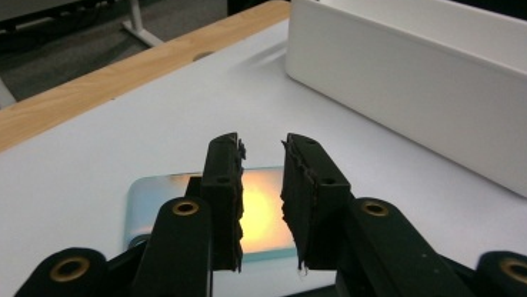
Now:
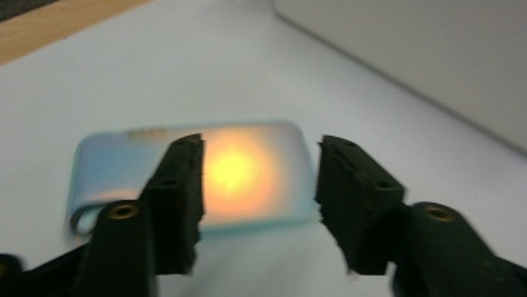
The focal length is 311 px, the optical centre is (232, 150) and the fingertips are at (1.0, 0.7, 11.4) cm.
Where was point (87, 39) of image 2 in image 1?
[131, 100]
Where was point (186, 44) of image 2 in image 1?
[212, 103]
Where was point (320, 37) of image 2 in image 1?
[326, 95]
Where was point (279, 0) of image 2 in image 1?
[289, 63]
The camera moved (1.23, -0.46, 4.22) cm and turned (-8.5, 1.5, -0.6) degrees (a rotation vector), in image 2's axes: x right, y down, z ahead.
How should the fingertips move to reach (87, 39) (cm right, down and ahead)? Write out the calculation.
Same point in image 1: (131, 100)
Lens distortion: small
With the camera's turn undone = (131, 100) rotated by (8.5, -1.5, 0.6) degrees = (119, 49)
Disparity in x = 119 - 87 = 32 px
Pixels from centre = 119 - 232 = -113 px
Depth = (focal length * move right - pixels from centre * move ahead) / disparity = (311 * 1.23 - (-113) * 4.22) / 32 = (382.53 - (-476.86)) / 32 = 859.39 / 32 = 26.9 cm
Right of the camera = (x - centre x) * depth / focal length = (87 - 232) * 26.9 / 311 = -12.5 cm
Down from the camera = (y - centre y) * depth / focal length = (39 - 150) * 26.9 / 311 = -9.6 cm
Offset = (right, down, depth) - fingertips = (-12.5, -9.6, 26.9) - (1.0, 0.7, 11.4) = (-13.5, -10.3, 15.5) cm
Is that point where the fingertips would close? no
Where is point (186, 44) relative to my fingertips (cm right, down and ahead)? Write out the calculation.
Same point in image 1: (212, 103)
Lens distortion: small
With the camera's turn undone = (212, 103) rotated by (8.5, -1.5, 0.6) degrees = (204, 54)
Disparity in x = 204 - 186 = 18 px
Pixels from centre = 204 - 232 = -28 px
Depth = (focal length * move right - pixels from centre * move ahead) / disparity = (311 * 1.23 - (-28) * 4.22) / 18 = (382.53 - (-118.16)) / 18 = 500.69 / 18 = 27.8 cm
Right of the camera = (x - centre x) * depth / focal length = (186 - 232) * 27.8 / 311 = -4.1 cm
Down from the camera = (y - centre y) * depth / focal length = (44 - 150) * 27.8 / 311 = -9.5 cm
Offset = (right, down, depth) - fingertips = (-4.1, -9.5, 27.8) - (1.0, 0.7, 11.4) = (-5.1, -10.2, 16.4) cm
Is that point where the fingertips would close? no
